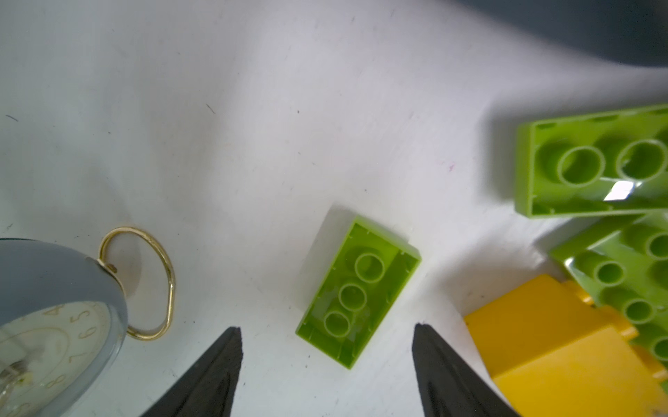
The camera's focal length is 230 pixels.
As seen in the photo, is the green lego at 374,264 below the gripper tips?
No.

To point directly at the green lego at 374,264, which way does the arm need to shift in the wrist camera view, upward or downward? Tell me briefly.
Up.

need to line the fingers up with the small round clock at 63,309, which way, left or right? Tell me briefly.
Going by the photo, left.

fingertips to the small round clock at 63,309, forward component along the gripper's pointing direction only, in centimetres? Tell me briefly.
1.4 cm forward.

